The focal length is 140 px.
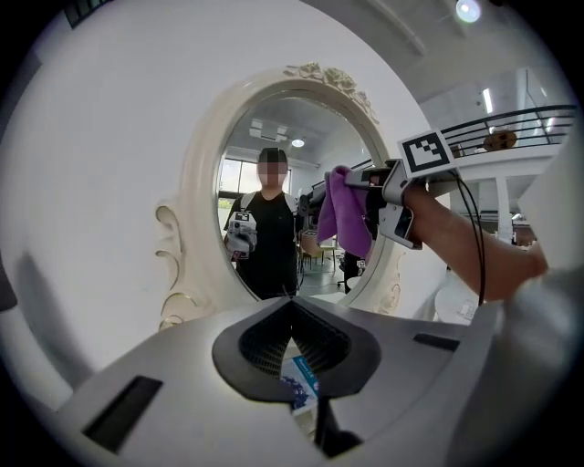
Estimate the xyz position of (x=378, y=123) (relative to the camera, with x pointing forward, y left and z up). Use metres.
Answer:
(0.305, -0.257, 0.324)

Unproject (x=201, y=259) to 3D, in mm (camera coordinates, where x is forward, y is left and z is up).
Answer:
(169, 124, -37)

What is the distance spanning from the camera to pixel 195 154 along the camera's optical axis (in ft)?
0.51

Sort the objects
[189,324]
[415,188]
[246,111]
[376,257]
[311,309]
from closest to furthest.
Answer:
[189,324] < [311,309] < [415,188] < [246,111] < [376,257]

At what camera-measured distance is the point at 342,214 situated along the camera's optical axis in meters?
0.26

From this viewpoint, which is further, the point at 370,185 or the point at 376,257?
the point at 376,257

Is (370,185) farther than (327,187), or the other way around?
(327,187)

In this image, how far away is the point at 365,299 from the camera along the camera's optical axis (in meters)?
0.32

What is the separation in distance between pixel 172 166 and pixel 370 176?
0.994 feet

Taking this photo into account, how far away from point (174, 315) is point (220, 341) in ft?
0.66

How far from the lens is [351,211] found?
250 millimetres

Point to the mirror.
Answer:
(273, 201)

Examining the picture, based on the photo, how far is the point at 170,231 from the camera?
0.15 m

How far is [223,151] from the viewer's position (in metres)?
0.19

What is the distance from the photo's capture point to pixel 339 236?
264 millimetres

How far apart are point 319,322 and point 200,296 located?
186mm

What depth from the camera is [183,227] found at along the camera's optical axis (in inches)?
6.19

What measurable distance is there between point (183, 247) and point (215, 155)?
13.8 centimetres

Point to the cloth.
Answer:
(345, 214)
